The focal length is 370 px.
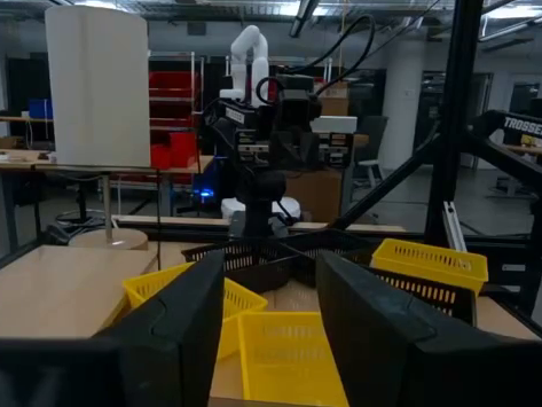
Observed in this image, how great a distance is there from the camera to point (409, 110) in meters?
4.498

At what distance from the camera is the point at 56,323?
0.360 m

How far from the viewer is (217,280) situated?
3.32 inches

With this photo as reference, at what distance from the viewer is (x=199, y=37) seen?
4364 mm

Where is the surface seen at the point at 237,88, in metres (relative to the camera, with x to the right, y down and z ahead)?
(-0.206, -0.691, 2.234)

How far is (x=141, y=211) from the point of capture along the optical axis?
337.7cm

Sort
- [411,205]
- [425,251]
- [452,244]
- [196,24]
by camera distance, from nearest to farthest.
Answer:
[425,251] → [452,244] → [411,205] → [196,24]

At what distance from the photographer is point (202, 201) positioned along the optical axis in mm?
3321

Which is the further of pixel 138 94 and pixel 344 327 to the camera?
pixel 138 94

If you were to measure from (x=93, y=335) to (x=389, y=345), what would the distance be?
0.354m

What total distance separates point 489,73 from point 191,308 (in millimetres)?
5402

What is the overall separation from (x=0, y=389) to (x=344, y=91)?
2.602 meters

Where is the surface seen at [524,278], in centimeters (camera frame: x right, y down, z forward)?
(51.4, 15.2, 78.9)

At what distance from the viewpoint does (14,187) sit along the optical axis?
99.48 inches

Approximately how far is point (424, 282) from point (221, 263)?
1.599 feet

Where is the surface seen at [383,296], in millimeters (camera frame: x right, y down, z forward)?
(23, 19, 77)

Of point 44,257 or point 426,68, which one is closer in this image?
point 44,257

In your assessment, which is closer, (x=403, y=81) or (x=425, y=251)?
(x=425, y=251)

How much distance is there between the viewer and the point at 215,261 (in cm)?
9.2

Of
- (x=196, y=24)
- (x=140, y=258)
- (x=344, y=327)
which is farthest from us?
(x=196, y=24)

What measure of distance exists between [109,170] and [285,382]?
41.2 cm

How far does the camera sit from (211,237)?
2.552 ft

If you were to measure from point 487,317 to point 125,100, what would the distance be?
632mm
